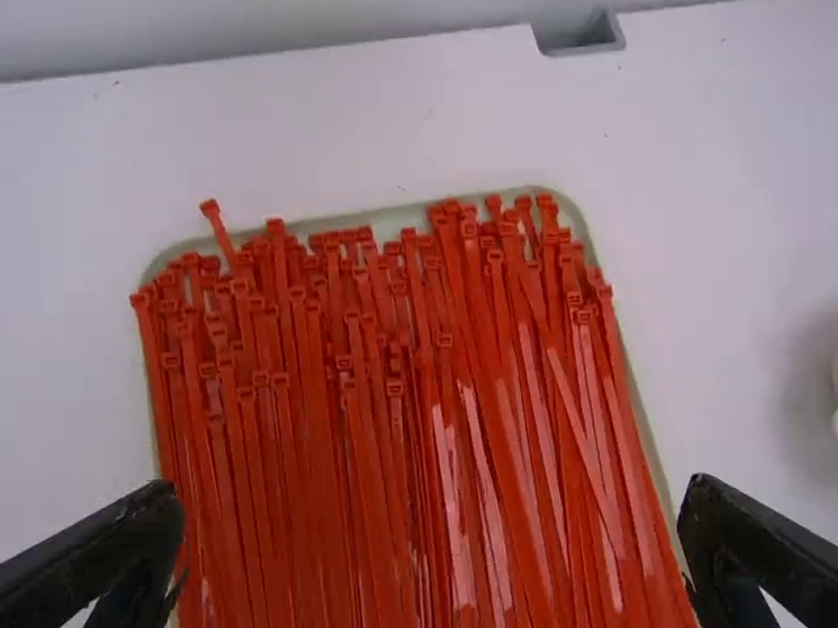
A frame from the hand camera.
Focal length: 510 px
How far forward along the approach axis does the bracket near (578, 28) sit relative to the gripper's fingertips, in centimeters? About 37 cm.
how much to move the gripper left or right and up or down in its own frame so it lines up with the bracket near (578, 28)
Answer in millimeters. Right by 111 mm, then up by 102 mm.
